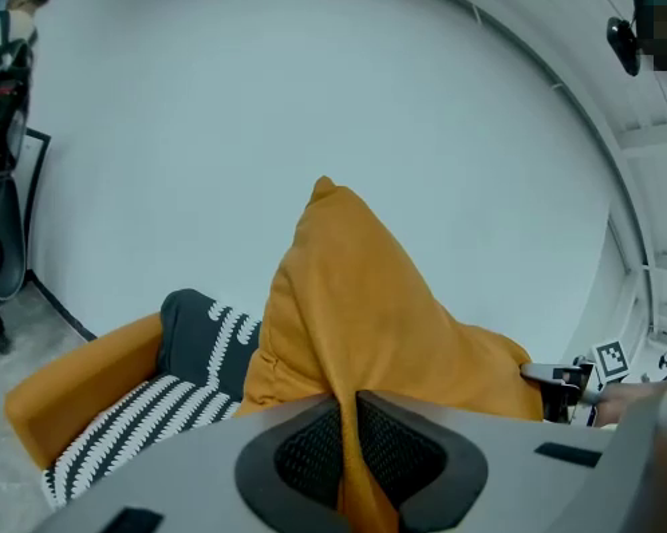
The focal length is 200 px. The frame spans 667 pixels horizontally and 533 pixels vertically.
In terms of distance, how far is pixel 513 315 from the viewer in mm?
786

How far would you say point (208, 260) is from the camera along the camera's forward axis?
2.223 ft

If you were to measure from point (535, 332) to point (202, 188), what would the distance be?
5.775ft

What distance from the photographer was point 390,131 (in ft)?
2.263

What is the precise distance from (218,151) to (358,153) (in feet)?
1.645

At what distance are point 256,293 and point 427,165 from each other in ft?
2.640

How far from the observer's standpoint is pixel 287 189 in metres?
0.682

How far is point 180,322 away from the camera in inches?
24.13

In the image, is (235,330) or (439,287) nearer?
(235,330)

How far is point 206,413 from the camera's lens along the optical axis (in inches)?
19.47

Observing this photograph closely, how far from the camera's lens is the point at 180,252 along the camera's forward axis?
663 millimetres

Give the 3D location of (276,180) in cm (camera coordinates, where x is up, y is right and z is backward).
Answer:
(30.0, -19.7, -67.7)

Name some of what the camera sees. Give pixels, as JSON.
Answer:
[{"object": "orange cloth", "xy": [363, 481]}, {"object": "pillow", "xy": [368, 314]}]

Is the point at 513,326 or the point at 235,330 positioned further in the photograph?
the point at 513,326

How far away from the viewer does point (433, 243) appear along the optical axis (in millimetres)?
729

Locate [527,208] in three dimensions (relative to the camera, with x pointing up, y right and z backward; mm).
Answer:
(321, 942, -747)

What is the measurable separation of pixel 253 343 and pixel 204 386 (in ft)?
0.867
